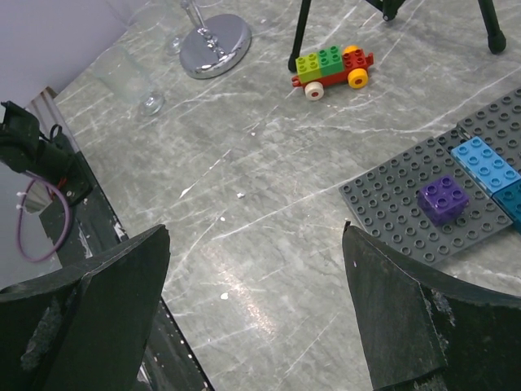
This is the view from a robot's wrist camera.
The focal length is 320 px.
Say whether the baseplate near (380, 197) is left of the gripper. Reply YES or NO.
NO

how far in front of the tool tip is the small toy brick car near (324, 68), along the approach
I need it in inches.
13.5 inches more.

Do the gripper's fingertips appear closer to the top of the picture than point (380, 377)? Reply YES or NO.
YES.

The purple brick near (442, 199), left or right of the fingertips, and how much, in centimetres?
17.5 centimetres right.

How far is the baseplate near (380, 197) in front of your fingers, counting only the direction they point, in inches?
Approx. 6.1 inches.

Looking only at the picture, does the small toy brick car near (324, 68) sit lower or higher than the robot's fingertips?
The small toy brick car near (324, 68) is higher in the picture.

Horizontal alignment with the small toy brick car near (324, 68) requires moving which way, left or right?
The answer is right.

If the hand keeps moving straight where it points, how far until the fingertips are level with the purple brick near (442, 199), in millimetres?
Estimated 113 millimetres.

